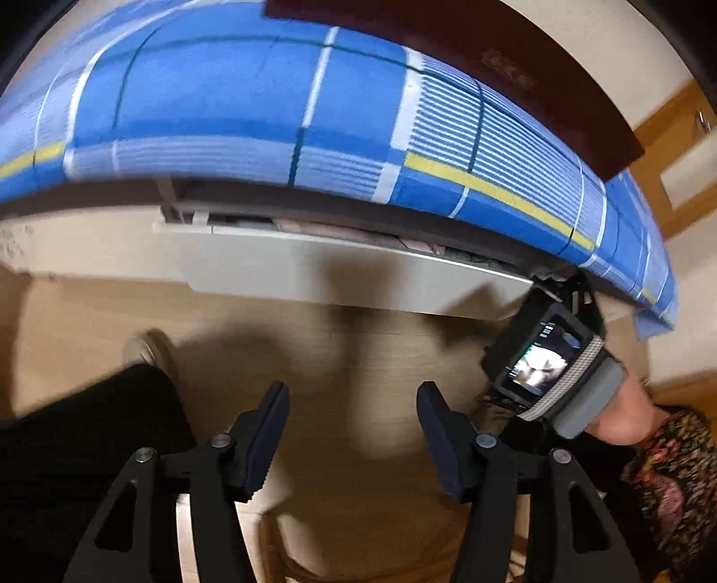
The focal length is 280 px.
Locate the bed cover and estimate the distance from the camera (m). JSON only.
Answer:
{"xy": [269, 103], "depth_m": 0.074}

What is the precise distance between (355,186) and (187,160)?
0.07m

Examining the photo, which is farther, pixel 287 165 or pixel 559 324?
pixel 559 324

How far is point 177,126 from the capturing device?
0.07 meters

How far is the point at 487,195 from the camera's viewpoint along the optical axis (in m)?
0.10

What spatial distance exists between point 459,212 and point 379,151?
0.05 meters

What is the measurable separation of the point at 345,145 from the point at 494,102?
0.251 feet

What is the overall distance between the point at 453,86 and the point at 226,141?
3.73 inches

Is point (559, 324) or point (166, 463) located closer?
point (166, 463)

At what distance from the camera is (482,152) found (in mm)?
95

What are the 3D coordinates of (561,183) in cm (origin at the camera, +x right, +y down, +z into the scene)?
(11.2, -7.0, 10.6)

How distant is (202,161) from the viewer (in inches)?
3.31

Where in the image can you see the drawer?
[359,264]

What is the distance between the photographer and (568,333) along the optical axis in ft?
0.49

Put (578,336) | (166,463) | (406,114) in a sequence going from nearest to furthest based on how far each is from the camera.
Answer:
(166,463), (406,114), (578,336)

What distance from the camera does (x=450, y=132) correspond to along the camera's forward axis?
3.53 inches

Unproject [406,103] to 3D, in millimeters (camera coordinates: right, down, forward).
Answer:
(20, -79, 82)

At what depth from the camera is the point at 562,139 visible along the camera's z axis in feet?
0.34

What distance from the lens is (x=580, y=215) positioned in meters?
0.12
